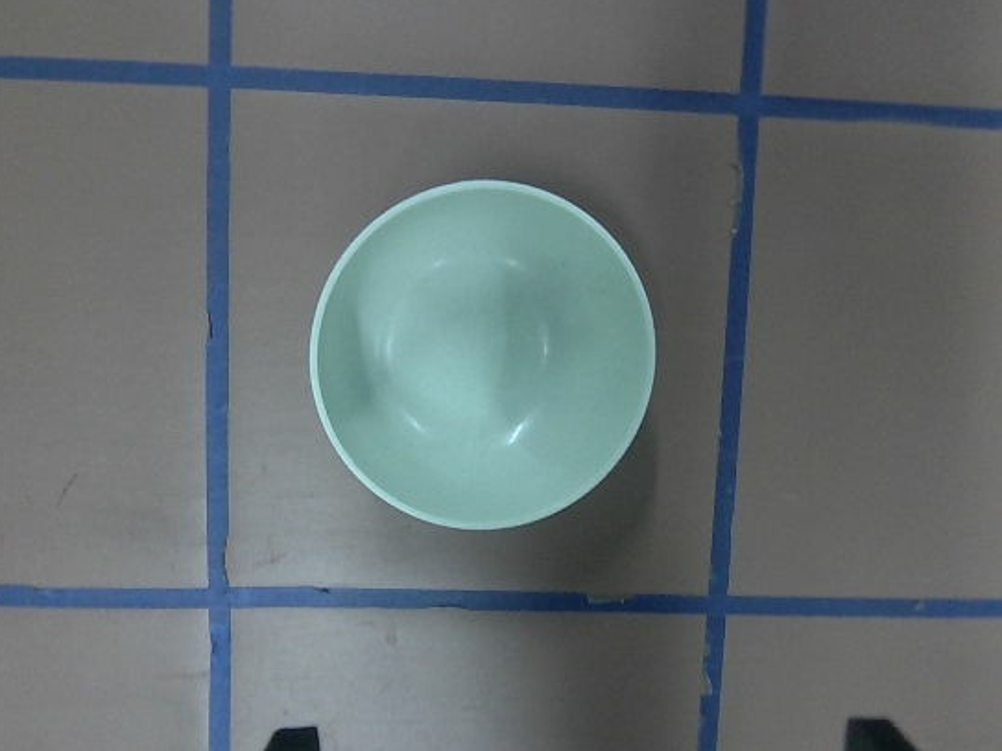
### I'd like to know the width of the green bowl.
~13.9 cm

